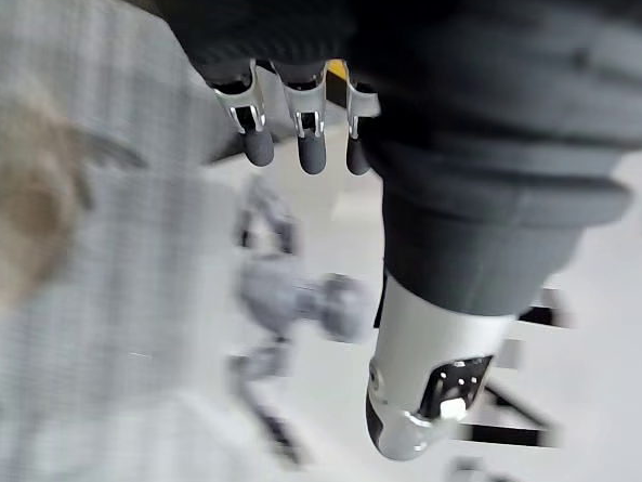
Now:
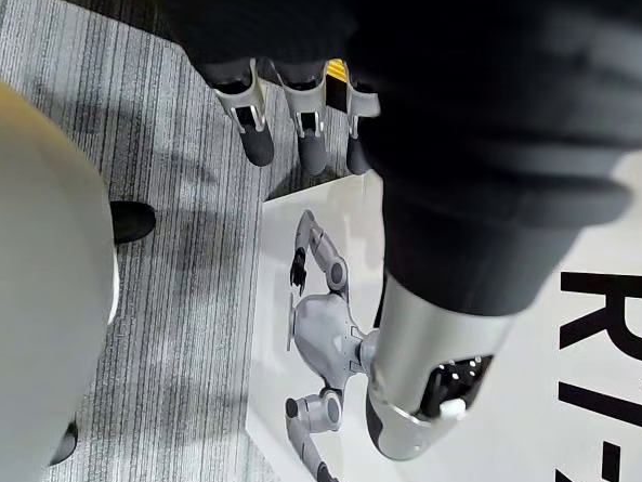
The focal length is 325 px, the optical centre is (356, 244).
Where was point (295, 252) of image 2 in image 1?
[240, 215]
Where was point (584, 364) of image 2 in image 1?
hidden
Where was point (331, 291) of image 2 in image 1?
[280, 250]
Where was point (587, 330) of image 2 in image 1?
hidden
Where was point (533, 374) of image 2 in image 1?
hidden
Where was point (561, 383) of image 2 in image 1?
hidden
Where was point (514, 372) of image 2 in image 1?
hidden
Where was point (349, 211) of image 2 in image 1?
[298, 171]
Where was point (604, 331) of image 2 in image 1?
hidden
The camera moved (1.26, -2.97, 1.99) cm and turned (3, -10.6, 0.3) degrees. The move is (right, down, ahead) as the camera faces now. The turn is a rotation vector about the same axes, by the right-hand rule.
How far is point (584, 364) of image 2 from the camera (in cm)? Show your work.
In image 1: hidden, so can't triangulate
Depth ~ 19.1 cm
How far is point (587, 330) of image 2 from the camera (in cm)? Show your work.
In image 1: hidden, so can't triangulate
Depth ~ 19.2 cm
